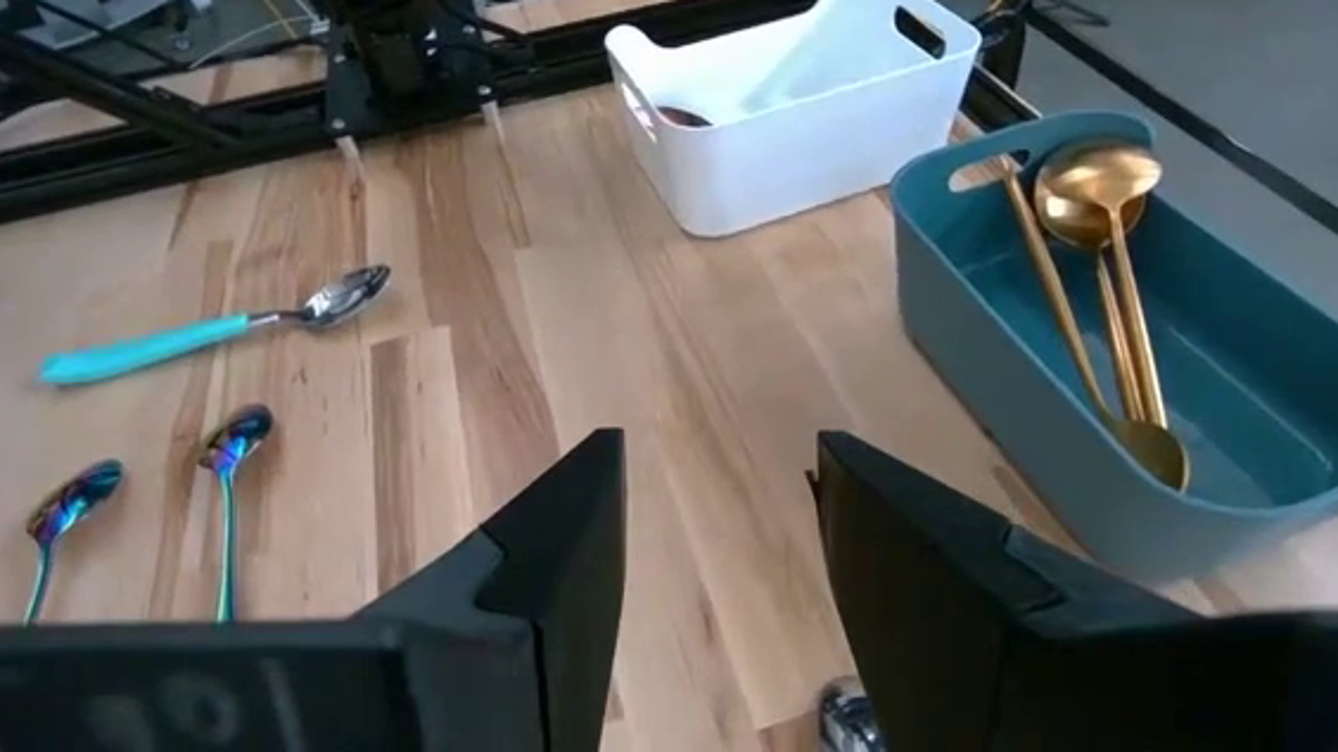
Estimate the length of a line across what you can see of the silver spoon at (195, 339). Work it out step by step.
True size ≈ 18.7 cm
Edge pixels: (47, 381), (385, 286)
Size in the image = sqrt((385 - 47)^2 + (381 - 286)^2) = 351 px
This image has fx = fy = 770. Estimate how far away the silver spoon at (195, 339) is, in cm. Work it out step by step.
Distance = focal length * true size / size in the image = 770 * 18.7 / 351 = 41.0 cm
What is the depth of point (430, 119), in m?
0.571
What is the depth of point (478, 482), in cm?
35.7
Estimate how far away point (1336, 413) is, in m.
0.311
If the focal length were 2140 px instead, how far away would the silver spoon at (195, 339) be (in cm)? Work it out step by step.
Distance = focal length * true size / size in the image = 2140 * 18.7 / 351 = 114.0 cm
